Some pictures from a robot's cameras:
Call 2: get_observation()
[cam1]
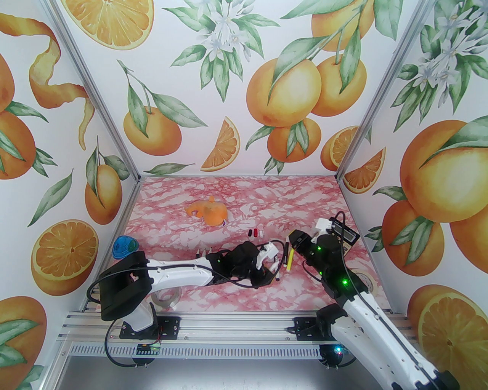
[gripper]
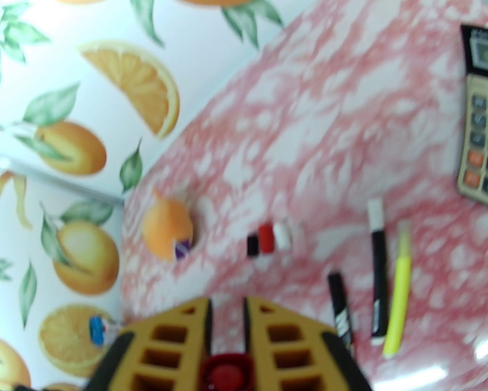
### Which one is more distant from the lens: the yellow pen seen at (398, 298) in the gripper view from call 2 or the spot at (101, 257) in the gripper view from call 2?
the spot at (101, 257) in the gripper view from call 2

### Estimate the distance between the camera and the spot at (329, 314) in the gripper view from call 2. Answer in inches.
8.9 inches

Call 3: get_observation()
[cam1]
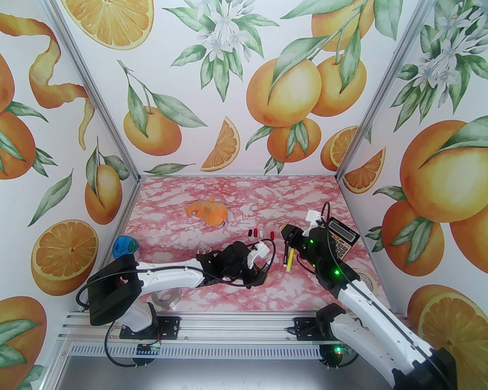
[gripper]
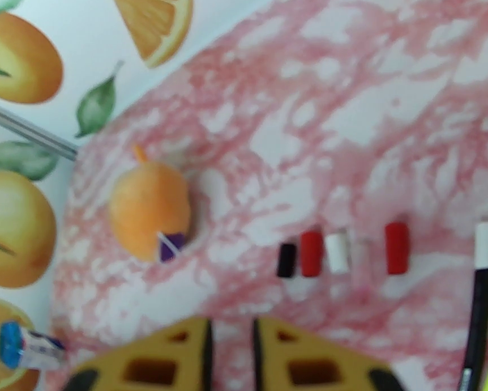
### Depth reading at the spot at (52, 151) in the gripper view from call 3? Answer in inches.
34.4 inches

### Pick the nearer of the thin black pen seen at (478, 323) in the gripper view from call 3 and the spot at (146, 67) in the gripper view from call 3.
the thin black pen seen at (478, 323) in the gripper view from call 3

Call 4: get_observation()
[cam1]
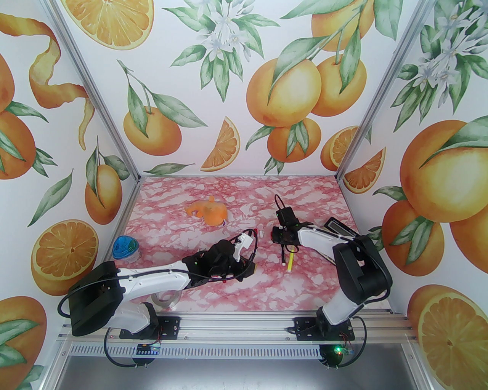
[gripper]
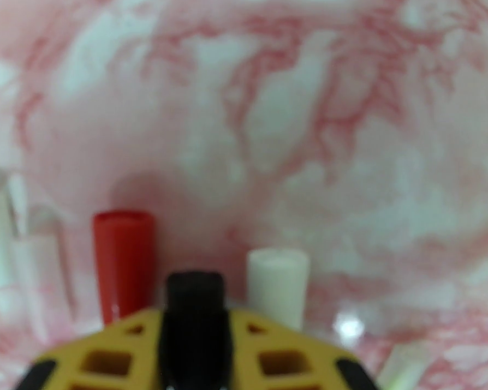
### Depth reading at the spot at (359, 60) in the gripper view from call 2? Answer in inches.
11.1 inches

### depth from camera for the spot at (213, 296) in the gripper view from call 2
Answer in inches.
14.7 inches

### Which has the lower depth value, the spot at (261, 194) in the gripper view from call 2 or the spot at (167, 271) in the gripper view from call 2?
the spot at (261, 194) in the gripper view from call 2

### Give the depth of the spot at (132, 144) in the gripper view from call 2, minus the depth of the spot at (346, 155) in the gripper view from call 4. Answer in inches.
24.5 inches

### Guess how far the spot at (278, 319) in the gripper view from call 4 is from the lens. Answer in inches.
3.9 inches

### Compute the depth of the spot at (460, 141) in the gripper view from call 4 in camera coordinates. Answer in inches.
3.9 inches

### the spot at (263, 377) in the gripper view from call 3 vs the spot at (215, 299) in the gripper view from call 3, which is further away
the spot at (215, 299) in the gripper view from call 3

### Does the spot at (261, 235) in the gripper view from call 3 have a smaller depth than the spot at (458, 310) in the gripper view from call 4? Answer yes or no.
no

